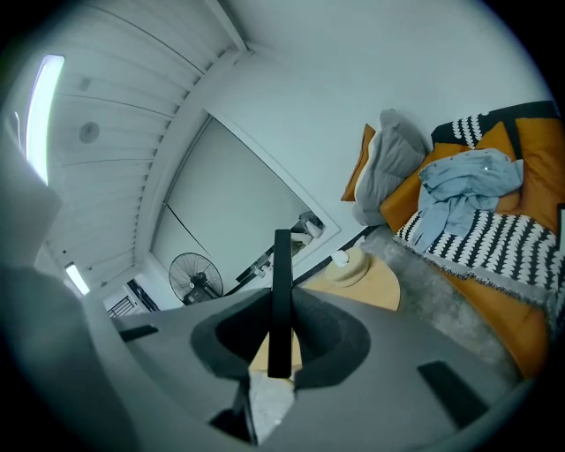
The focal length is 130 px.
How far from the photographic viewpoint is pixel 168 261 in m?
2.351

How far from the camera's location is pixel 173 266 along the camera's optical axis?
1343 mm

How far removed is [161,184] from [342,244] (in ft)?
8.884

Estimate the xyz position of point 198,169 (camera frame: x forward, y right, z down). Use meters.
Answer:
(1.660, -1.199, -0.769)

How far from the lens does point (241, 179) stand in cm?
162.3

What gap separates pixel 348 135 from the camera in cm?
107.3

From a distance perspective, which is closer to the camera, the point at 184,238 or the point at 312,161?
the point at 312,161

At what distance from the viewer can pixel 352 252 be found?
58.3 cm

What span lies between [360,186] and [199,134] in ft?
6.826

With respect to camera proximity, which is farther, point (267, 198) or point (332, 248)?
point (267, 198)

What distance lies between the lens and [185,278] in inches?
53.89

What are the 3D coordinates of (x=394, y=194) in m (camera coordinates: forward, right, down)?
(0.613, 0.631, -0.162)

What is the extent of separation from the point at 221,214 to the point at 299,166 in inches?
49.02

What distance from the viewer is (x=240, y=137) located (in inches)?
50.73

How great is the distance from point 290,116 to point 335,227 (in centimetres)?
124.2

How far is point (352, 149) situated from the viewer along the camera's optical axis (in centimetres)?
110.6
